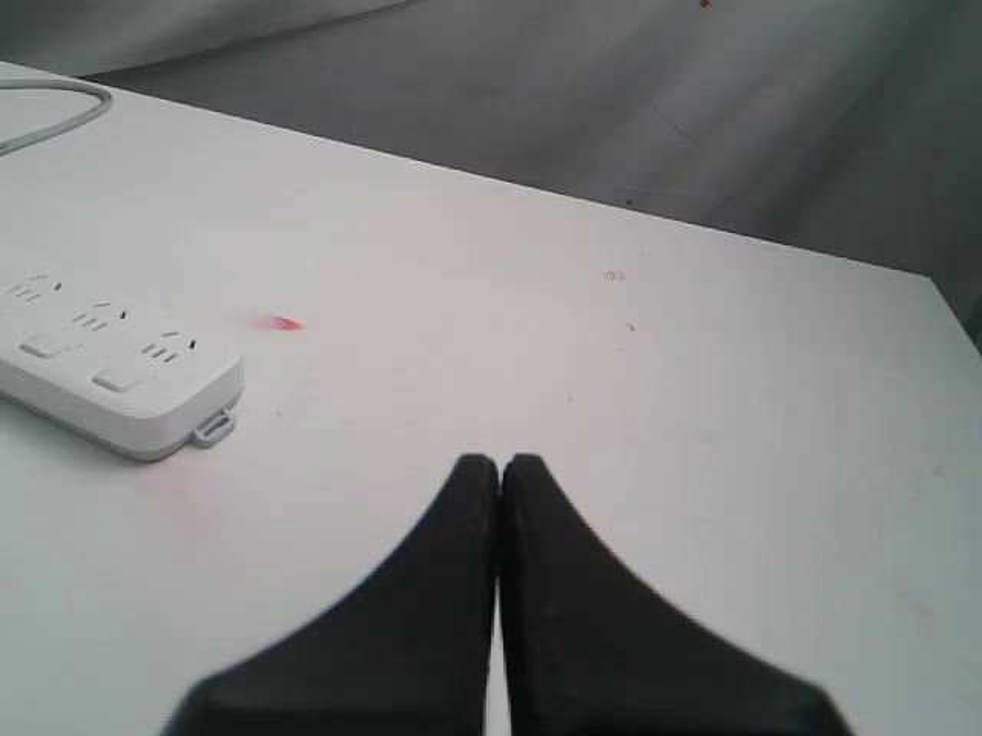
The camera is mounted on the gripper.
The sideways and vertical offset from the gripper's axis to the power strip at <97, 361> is 17.7 cm to the left and 5.7 cm down.
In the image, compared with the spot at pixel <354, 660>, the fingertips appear higher.
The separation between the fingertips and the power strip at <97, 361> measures 28.9 cm.
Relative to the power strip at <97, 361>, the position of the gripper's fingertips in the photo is lower.
